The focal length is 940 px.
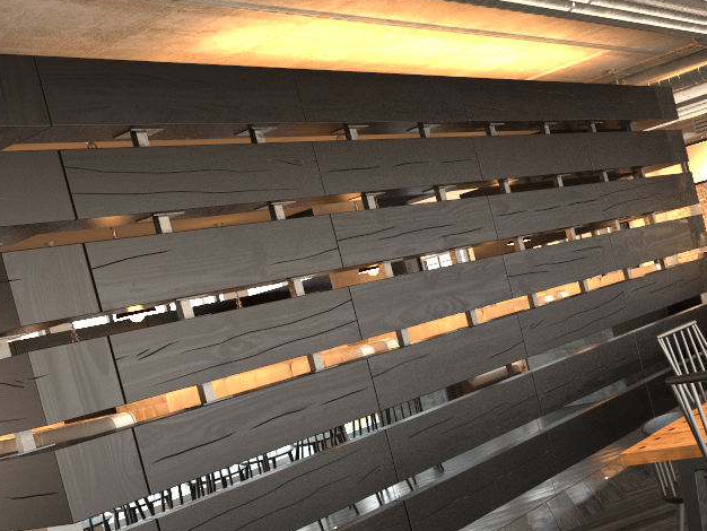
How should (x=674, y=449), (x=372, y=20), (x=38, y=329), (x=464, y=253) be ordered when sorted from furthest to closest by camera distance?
(x=464, y=253) → (x=372, y=20) → (x=38, y=329) → (x=674, y=449)

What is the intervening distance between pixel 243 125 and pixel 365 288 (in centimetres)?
100

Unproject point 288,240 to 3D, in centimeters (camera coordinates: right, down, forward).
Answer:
(-29, -13, 511)

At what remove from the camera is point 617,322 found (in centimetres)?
674

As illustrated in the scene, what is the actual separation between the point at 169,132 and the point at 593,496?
10.0 ft

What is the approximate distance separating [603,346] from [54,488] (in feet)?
11.6

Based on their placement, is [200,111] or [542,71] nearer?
[200,111]

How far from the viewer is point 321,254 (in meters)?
5.22

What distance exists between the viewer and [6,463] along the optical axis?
14.9 ft

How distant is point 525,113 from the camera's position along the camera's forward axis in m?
6.52

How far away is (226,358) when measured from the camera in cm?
478

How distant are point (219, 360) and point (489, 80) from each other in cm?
267

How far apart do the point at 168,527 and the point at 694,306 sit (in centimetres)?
467

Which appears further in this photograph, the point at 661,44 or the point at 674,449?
the point at 661,44

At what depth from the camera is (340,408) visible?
16.7ft

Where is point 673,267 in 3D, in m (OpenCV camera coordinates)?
(2.47, 0.02, 7.39)

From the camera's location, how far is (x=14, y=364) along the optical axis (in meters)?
4.38

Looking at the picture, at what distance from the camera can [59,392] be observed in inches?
170

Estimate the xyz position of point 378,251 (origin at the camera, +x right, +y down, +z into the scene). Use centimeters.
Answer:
(14, -8, 546)

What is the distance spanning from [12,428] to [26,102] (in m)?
1.28

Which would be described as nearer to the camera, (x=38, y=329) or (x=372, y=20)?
(x=38, y=329)

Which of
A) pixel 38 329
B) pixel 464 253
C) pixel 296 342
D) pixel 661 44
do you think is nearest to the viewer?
pixel 38 329

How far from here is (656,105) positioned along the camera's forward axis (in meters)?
7.71
